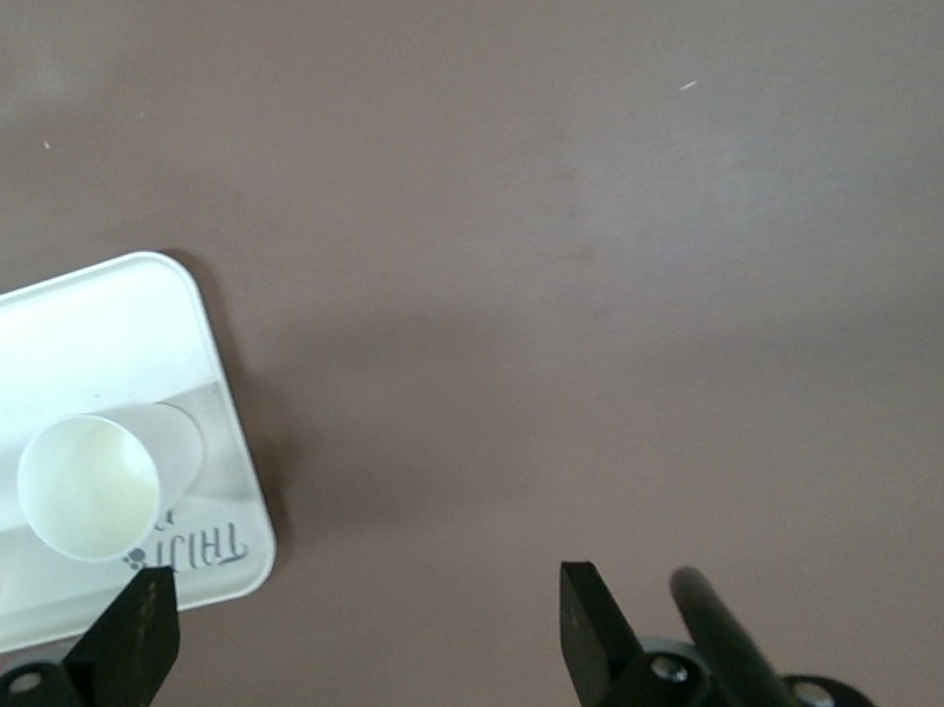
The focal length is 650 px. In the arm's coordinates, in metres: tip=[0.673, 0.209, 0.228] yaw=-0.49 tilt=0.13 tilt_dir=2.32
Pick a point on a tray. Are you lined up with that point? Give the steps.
Tray: at (54, 335)
Going straight down, the gripper lands at: (436, 408)
Offset right in the image ≈ -0.240 m
Offset up in the image ≈ 0.044 m
Image right, in the arm's axes = (cos(yaw), sin(yaw)) = (cos(-0.49), sin(-0.49)) = (0.882, -0.471)
Image up, in the arm's axes = (-sin(yaw), cos(yaw)) = (0.471, 0.882)
Move = offset right · image right + offset up · image up = -0.240 · (0.882, -0.471) + 0.044 · (0.471, 0.882) = (-0.191, 0.152) m
Goal = tip + move = (0.673, 0.209) + (-0.191, 0.152) = (0.482, 0.361) m
Length of the move = √((-0.191)² + 0.152²) = 0.244 m
Lined up (within 0.02 m)? 0.244 ≥ 0.02, so no
